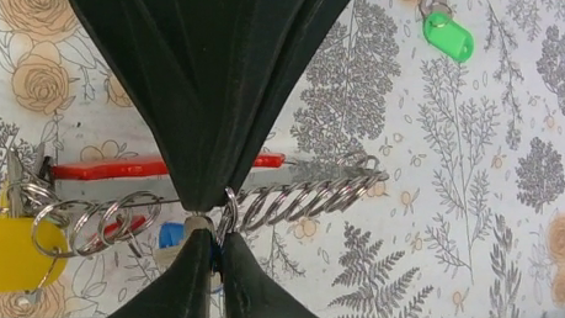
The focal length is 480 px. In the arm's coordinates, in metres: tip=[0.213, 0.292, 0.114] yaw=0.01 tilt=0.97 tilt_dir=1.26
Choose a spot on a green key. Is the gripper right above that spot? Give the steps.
Green key: at (447, 35)
Where the gripper would land: (140, 224)
Gap right in the image ≈ 0.218 m
Gap up in the image ≈ 0.125 m
Image right, in the arm's axes = (cos(yaw), sin(yaw)) = (cos(0.01), sin(0.01)) = (1.000, 0.010)
Image up, in the arm's axes = (-sin(yaw), cos(yaw)) = (-0.010, 1.000)
Move = gap right × image right + gap up × image up = 0.218 × (1.000, 0.010) + 0.125 × (-0.010, 1.000) = (0.217, 0.127) m
Goal = tip + move = (0.213, 0.292) + (0.217, 0.127) = (0.430, 0.419) m
Length of the move = √(0.217² + 0.127²) = 0.251 m
Lined up (within 0.02 m)? 0.251 ≥ 0.02, so no
